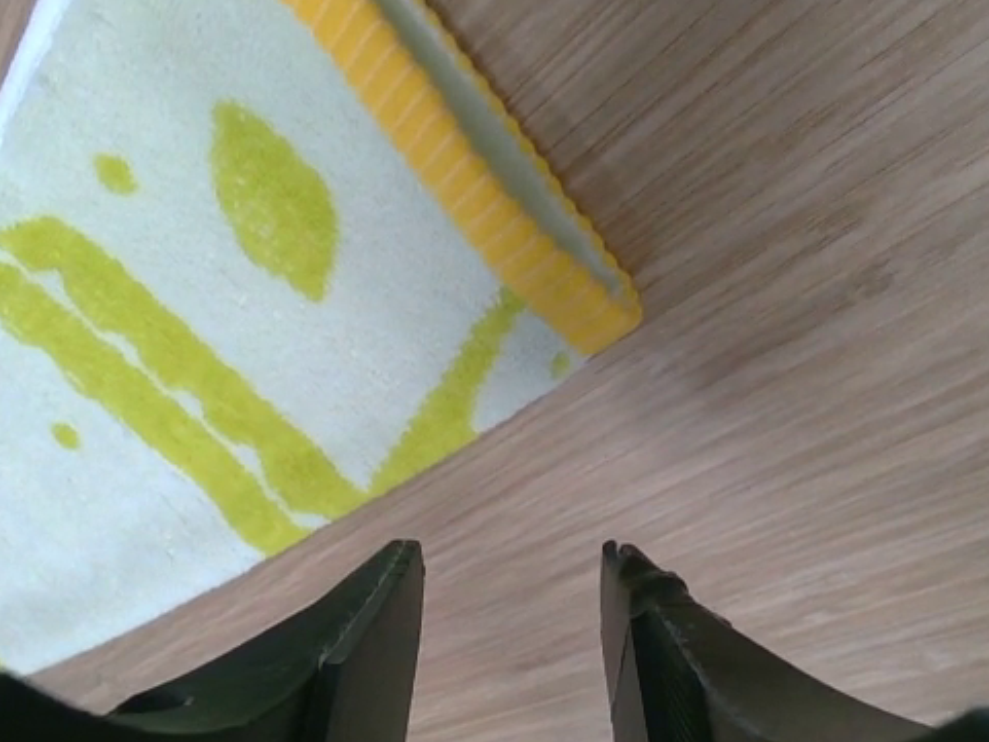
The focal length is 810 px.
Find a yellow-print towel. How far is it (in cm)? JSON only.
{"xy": [247, 260], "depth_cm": 18.1}
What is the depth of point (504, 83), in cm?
14.1
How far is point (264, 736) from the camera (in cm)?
6.2
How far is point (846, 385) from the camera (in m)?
0.149
